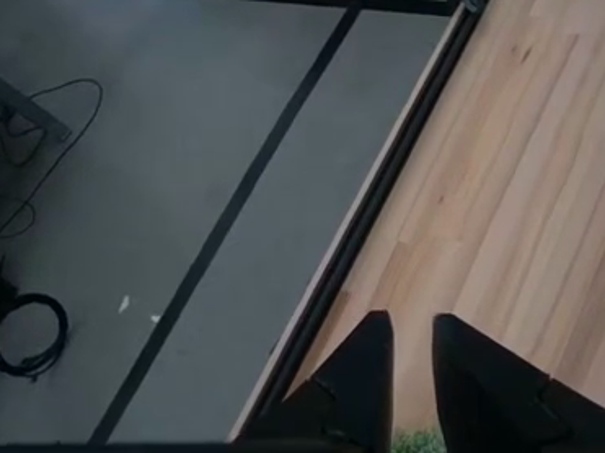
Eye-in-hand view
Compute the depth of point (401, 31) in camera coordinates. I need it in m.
2.023 meters
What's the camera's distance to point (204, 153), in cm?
218.1 centimeters
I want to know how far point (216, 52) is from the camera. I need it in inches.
97.9 inches
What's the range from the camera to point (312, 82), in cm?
210.8 centimeters
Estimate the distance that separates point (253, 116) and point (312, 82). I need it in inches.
10.7 inches
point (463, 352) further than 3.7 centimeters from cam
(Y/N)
Y
